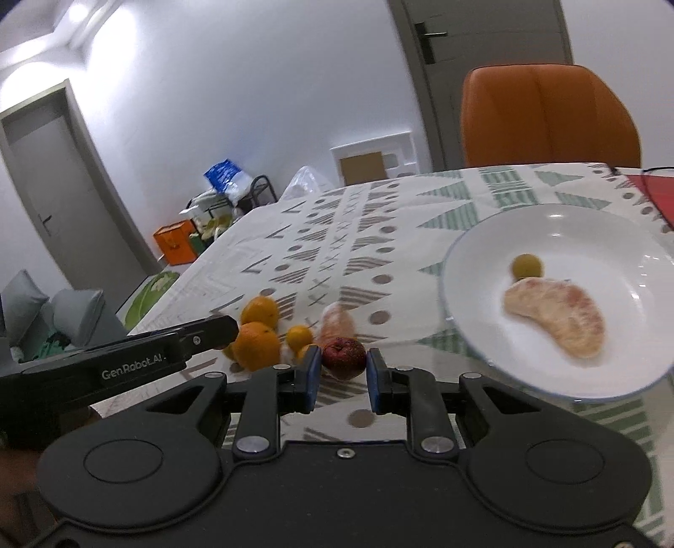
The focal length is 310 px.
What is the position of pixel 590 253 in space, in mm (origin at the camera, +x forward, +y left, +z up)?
(219, -219, 23)

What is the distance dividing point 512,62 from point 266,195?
1.64 meters

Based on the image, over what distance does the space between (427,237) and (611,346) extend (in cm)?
21.9

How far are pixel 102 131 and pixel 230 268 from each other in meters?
2.65

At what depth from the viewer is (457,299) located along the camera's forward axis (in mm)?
210

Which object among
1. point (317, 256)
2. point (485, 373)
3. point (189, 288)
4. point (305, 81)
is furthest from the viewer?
point (305, 81)

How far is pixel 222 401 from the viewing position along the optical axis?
0.267 feet

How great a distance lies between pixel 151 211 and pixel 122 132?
30.24 inches

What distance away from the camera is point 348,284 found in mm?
303

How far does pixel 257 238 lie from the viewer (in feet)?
1.58

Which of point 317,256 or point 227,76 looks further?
point 227,76

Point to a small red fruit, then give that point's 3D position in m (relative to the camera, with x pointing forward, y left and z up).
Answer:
[343,353], at (0.131, 0.001, -0.032)

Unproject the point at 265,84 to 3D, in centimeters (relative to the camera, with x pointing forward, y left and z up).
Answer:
(150.3, 46.0, 110.4)

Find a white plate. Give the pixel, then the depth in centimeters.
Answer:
(589, 227), 22.2 centimeters

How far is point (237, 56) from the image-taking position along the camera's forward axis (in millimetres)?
1408

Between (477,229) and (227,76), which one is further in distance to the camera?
(227,76)

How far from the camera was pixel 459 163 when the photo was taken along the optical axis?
1.54 metres

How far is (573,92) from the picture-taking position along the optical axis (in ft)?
1.62

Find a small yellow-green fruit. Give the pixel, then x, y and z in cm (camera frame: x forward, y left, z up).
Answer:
[526, 265], at (22.4, -14.5, 1.0)

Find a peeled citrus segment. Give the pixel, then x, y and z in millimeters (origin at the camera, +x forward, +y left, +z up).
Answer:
(337, 324), at (227, 7, -33)

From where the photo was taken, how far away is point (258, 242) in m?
0.47
